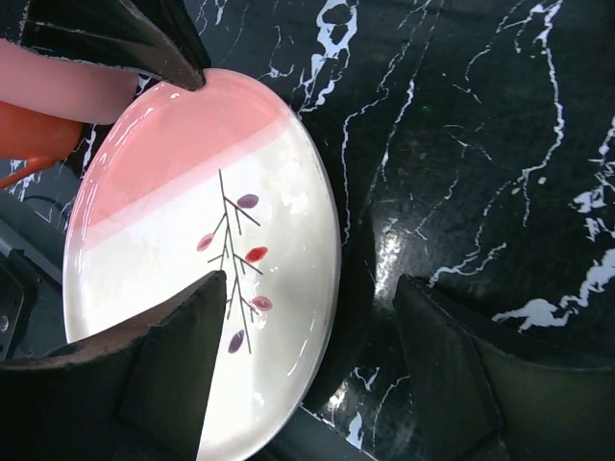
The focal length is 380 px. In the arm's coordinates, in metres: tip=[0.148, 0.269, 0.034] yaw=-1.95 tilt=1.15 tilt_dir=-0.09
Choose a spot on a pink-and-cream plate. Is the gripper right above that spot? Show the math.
Pink-and-cream plate: pixel (206, 180)
Spot straight below the gripper: (319, 284)
Error right in the picture ≈ -0.067 m
Error up in the picture ≈ 0.057 m
Picture right, in the arm's axes = (cos(yaw), sin(yaw)) = (cos(-1.95), sin(-1.95)) = (-0.370, -0.929)
Picture up, in the arm's axes = (-sin(yaw), cos(yaw)) = (0.929, -0.370)
Move = error right × picture right + error up × picture up = -0.067 × (-0.370, -0.929) + 0.057 × (0.929, -0.370) = (0.078, 0.041) m
New position = tip + move = (0.148, 0.269) + (0.078, 0.041) = (0.226, 0.310) m
Distance to move = √(0.078² + 0.041²) = 0.088 m
Lined up (within 0.02 m)? 0.088 ≥ 0.02, so no
